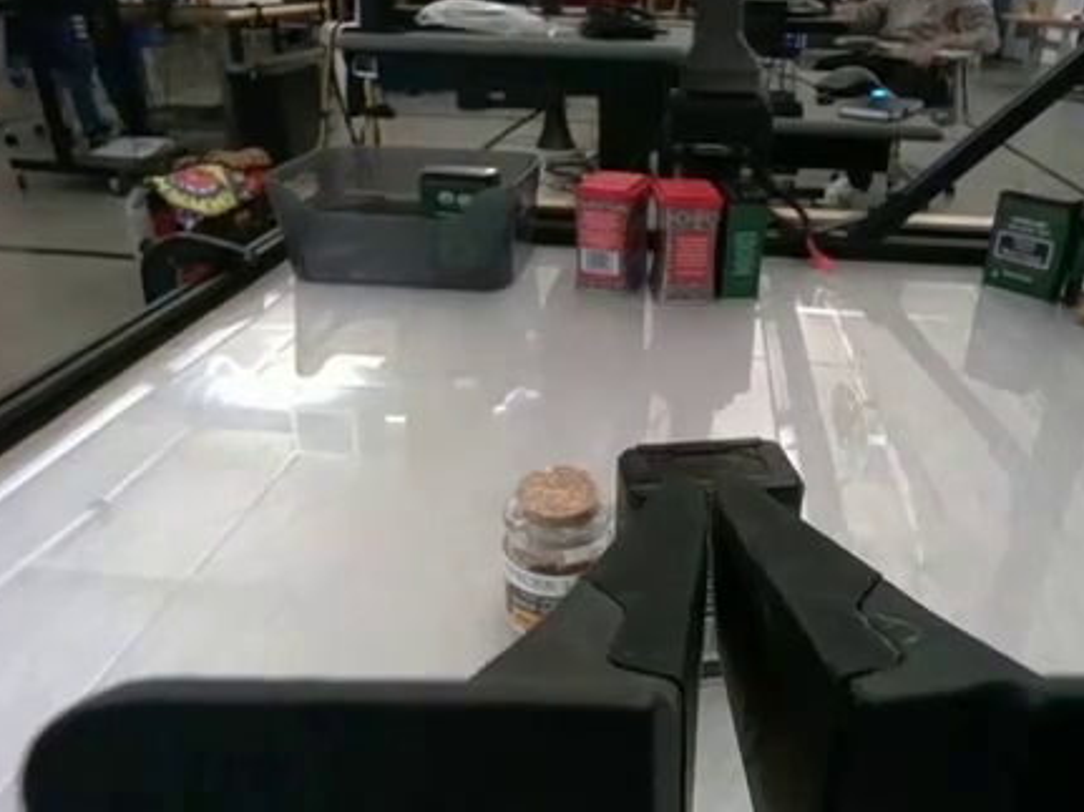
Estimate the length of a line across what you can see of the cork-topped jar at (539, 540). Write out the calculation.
True size ~ 4.4 cm
Endpoints: (506, 574), (595, 485)
Size in pixels = sqrt((595 - 506)**2 + (574 - 485)**2) = 126 px
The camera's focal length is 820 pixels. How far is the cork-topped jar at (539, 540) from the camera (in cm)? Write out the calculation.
Depth = focal length * true size / size in pixels = 820 * 4.4 / 126 = 28.6 cm
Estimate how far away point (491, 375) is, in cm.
50.6
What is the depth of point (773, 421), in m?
0.465
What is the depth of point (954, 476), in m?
0.419
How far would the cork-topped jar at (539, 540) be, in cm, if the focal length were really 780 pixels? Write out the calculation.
Depth = focal length * true size / size in pixels = 780 * 4.4 / 126 = 27.2 cm
